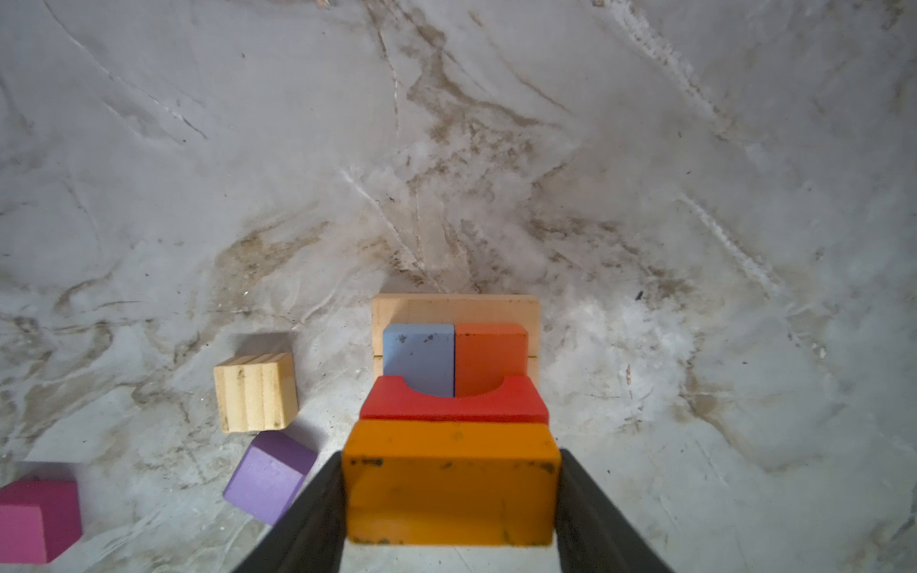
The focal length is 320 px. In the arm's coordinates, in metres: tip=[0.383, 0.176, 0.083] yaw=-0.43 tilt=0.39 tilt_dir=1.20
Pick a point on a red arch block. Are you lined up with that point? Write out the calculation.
Red arch block: at (514, 402)
Where the gripper would land: (447, 468)
Offset right in the picture: about 0.021 m
Offset up in the picture: about 0.013 m
Picture right, in the arm's axes = (cos(yaw), sin(yaw)) = (cos(-0.43), sin(-0.43)) = (0.909, -0.417)
Picture up, in the arm's axes = (-sin(yaw), cos(yaw)) = (0.417, 0.909)
Move = offset right * picture right + offset up * picture up = 0.021 * (0.909, -0.417) + 0.013 * (0.417, 0.909) = (0.025, 0.003) m
Target = tip + move = (0.383, 0.176) + (0.025, 0.003) = (0.408, 0.179) m
Distance to move = sqrt(0.025^2 + 0.003^2) = 0.025 m
Lined up (within 0.02 m)? 0.025 >= 0.02, so no
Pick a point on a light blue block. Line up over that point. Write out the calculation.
Light blue block: at (418, 347)
Where the gripper would land: (447, 468)
Offset right in the picture: about -0.013 m
Offset up in the picture: about 0.024 m
Picture right, in the arm's axes = (cos(yaw), sin(yaw)) = (cos(-0.43), sin(-0.43)) = (0.909, -0.417)
Picture up, in the arm's axes = (-sin(yaw), cos(yaw)) = (0.417, 0.909)
Move = offset right * picture right + offset up * picture up = -0.013 * (0.909, -0.417) + 0.024 * (0.417, 0.909) = (-0.002, 0.027) m
Target = tip + move = (0.383, 0.176) + (-0.002, 0.027) = (0.381, 0.203) m
Distance to move = sqrt((-0.002)^2 + 0.027^2) = 0.027 m
Lined up before moving (within 0.02 m)? 0.027 >= 0.02, so no
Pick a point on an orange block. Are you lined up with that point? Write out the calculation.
Orange block: at (492, 347)
Where the gripper would land: (447, 468)
Offset right in the picture: about 0.016 m
Offset up in the picture: about 0.024 m
Picture right, in the arm's axes = (cos(yaw), sin(yaw)) = (cos(-0.43), sin(-0.43)) = (0.909, -0.417)
Picture up, in the arm's axes = (-sin(yaw), cos(yaw)) = (0.417, 0.909)
Move = offset right * picture right + offset up * picture up = 0.016 * (0.909, -0.417) + 0.024 * (0.417, 0.909) = (0.025, 0.015) m
Target = tip + move = (0.383, 0.176) + (0.025, 0.015) = (0.408, 0.191) m
Distance to move = sqrt(0.025^2 + 0.015^2) = 0.029 m
Lined up (within 0.02 m)? 0.029 >= 0.02, so no
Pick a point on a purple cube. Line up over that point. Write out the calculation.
Purple cube: at (275, 464)
Where the gripper would land: (447, 468)
Offset right in the picture: about -0.082 m
Offset up in the picture: about -0.032 m
Picture right, in the arm's axes = (cos(yaw), sin(yaw)) = (cos(-0.43), sin(-0.43)) = (0.909, -0.417)
Picture up, in the arm's axes = (-sin(yaw), cos(yaw)) = (0.417, 0.909)
Move = offset right * picture right + offset up * picture up = -0.082 * (0.909, -0.417) + (-0.032) * (0.417, 0.909) = (-0.088, 0.005) m
Target = tip + move = (0.383, 0.176) + (-0.088, 0.005) = (0.295, 0.181) m
Distance to move = sqrt((-0.088)^2 + 0.005^2) = 0.088 m
Lined up before moving (within 0.02 m)? 0.088 >= 0.02, so no
